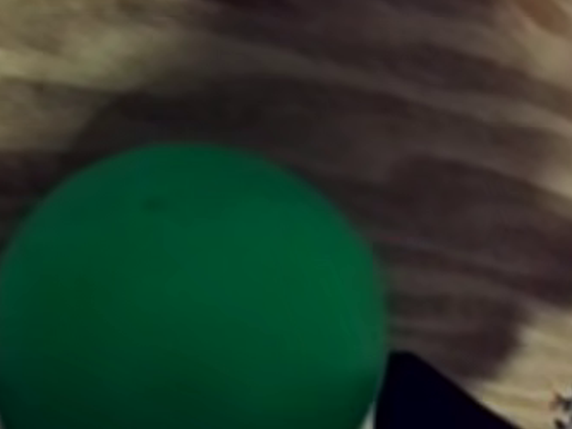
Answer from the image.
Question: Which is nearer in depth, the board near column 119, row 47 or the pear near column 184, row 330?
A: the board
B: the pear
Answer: B

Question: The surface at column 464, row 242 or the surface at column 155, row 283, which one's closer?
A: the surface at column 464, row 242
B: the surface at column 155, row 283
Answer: B

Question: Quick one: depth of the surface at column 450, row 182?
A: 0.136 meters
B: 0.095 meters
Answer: A

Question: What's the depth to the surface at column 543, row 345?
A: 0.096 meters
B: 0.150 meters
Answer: B

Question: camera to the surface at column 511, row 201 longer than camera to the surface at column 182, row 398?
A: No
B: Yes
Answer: B

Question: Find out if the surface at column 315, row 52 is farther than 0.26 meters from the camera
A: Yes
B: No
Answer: B

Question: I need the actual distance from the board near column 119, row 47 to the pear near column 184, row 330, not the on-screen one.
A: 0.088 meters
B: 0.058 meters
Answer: B

